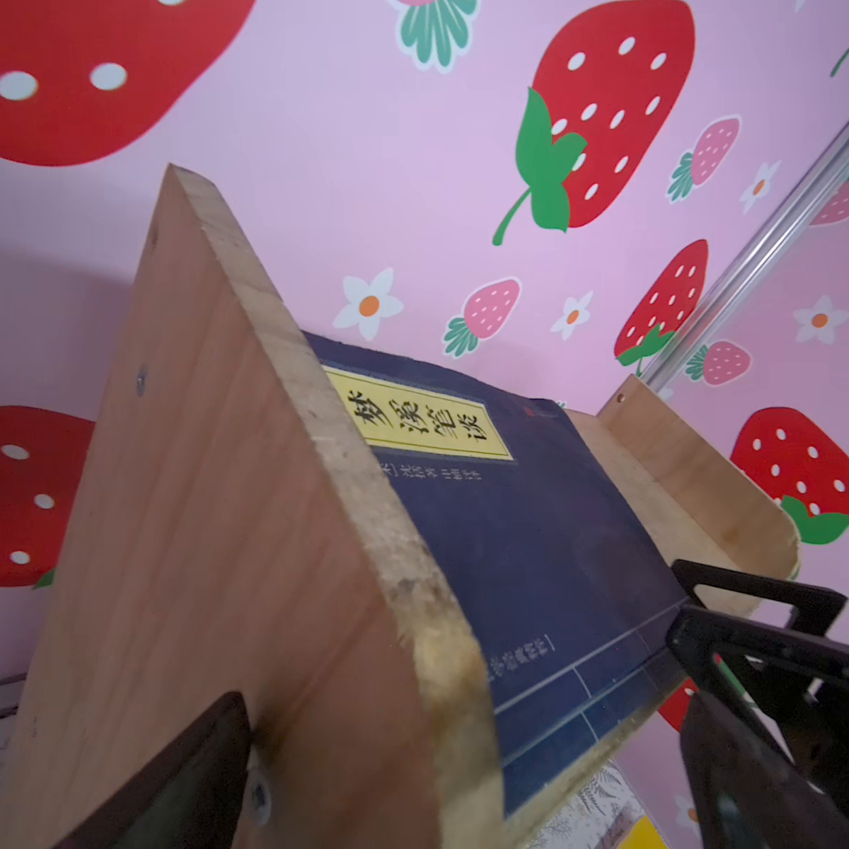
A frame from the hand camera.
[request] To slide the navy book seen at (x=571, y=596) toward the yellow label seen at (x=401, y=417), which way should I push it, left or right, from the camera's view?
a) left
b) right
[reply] a
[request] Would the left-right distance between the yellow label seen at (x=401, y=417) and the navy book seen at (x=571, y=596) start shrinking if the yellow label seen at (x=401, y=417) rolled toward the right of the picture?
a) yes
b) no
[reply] a
